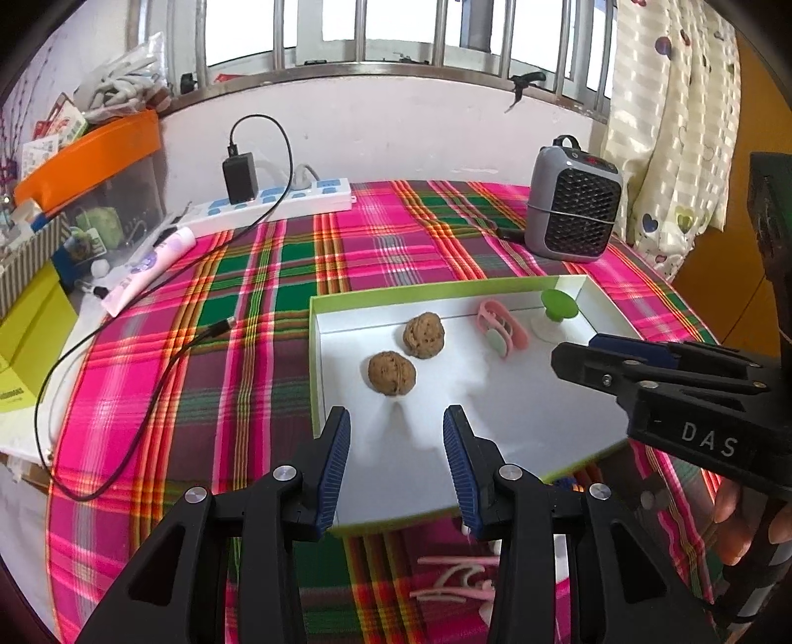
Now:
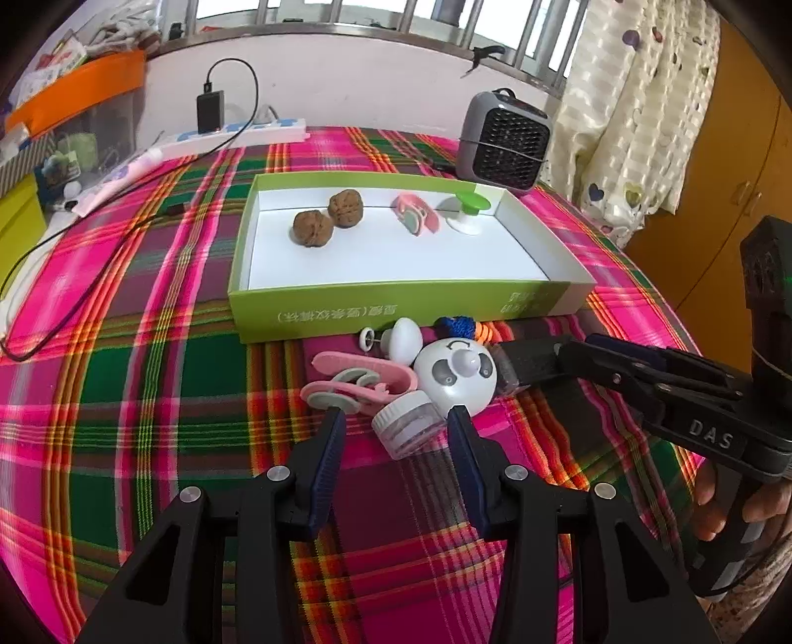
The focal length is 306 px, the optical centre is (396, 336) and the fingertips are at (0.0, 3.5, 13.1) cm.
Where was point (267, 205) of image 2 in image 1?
[328, 327]
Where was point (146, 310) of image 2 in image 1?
[213, 480]
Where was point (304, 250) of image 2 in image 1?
[386, 399]
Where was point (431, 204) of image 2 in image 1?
[513, 312]
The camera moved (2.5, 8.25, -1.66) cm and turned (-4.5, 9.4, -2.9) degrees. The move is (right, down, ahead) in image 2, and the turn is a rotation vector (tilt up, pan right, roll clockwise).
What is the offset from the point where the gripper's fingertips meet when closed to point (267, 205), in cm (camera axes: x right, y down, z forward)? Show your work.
Match in image 1: (328, 327)
Lens distortion: too large to triangulate
Estimated depth ≈ 22.0 cm
Right of the camera ≈ -10.7 cm
Down from the camera ≈ -10.9 cm
From the fingertips = (right, down, depth) - fingertips = (-10.7, -10.9, 22.0) - (0.0, 3.5, 13.1) = (-10.7, -14.4, 8.9) cm
Is that point where the fingertips would close? no
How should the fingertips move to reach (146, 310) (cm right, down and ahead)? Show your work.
Match in image 1: (213, 480)
Lens distortion: too large to triangulate
Estimated depth ≈ 14.2 cm
Right of the camera ≈ -15.5 cm
Down from the camera ≈ -1.6 cm
From the fingertips = (right, down, depth) - fingertips = (-15.5, -1.6, 14.2) - (0.0, 3.5, 13.1) = (-15.5, -5.1, 1.1) cm
Is that point where the fingertips would close? no
